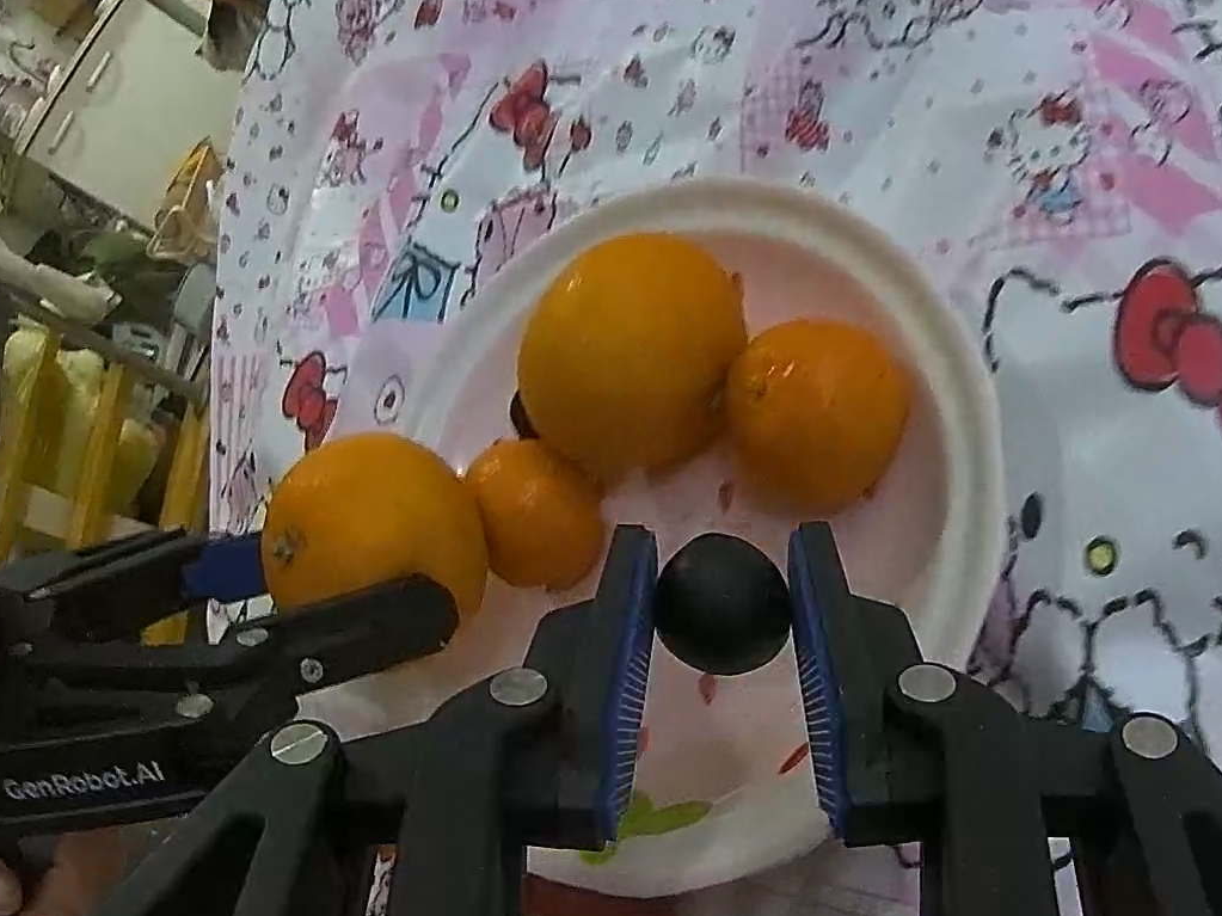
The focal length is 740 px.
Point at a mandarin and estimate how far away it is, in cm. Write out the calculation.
Position in the image: (818, 410)
Opposite edges: (726, 389), (901, 444)
Size in pixels = √((901 − 726)² + (444 − 389)²) = 183 px
Real size ≈ 4.2 cm
Distance = focal length × real size / size in pixels = 740 × 4.2 / 183 = 17.0 cm
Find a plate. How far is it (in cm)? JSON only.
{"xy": [962, 404], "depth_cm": 15.3}
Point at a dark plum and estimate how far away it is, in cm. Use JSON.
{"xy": [725, 603], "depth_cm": 11.1}
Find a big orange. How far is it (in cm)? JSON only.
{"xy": [633, 362], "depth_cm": 17.2}
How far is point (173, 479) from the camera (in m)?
1.219
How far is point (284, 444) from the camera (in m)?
0.283
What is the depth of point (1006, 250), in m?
0.169
